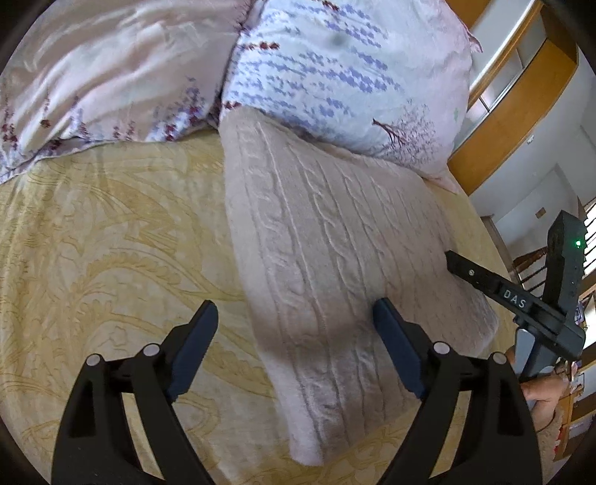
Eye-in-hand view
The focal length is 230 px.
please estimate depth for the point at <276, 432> Looks like 9.7 cm.
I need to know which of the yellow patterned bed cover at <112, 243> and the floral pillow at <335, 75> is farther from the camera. The floral pillow is the more distant one.
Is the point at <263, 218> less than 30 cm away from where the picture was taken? Yes
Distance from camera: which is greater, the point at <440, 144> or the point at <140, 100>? I'd go with the point at <440, 144>.
